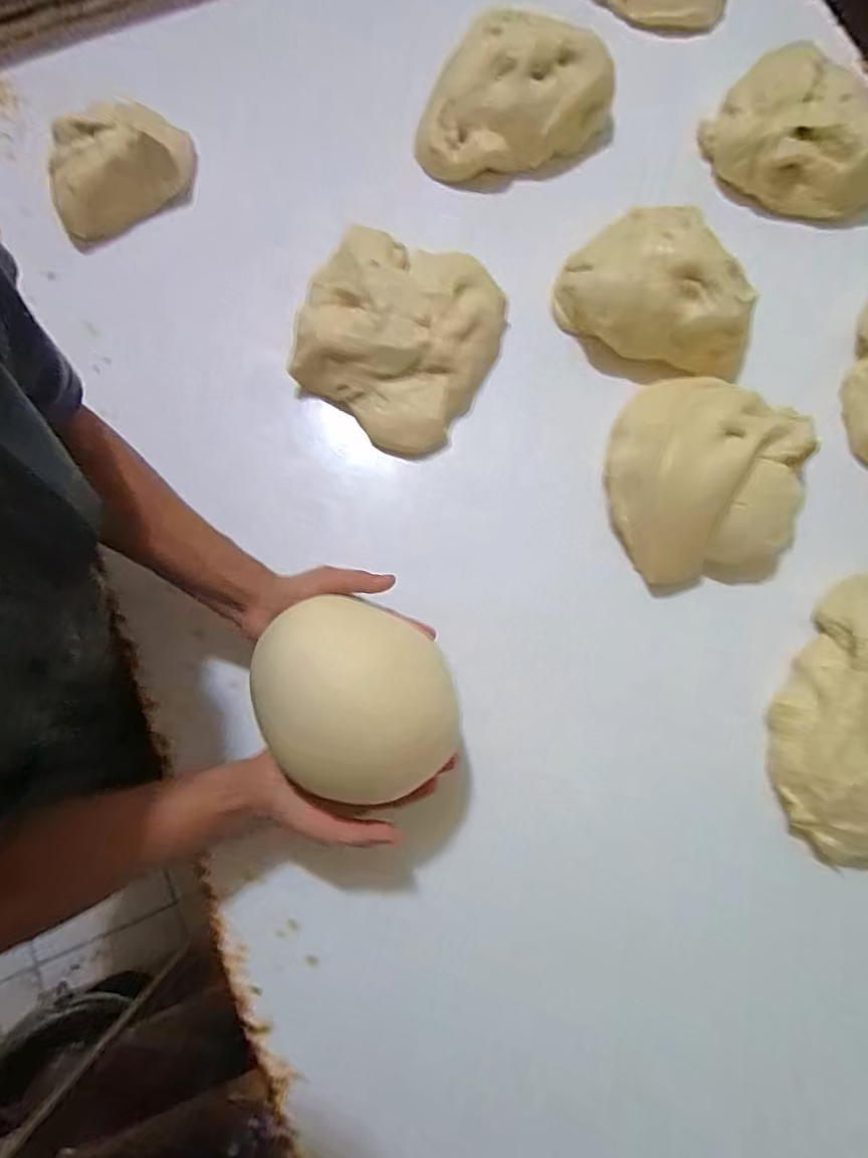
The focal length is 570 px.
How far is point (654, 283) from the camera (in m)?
0.53
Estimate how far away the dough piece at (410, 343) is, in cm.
55.9
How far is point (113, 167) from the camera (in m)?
0.56
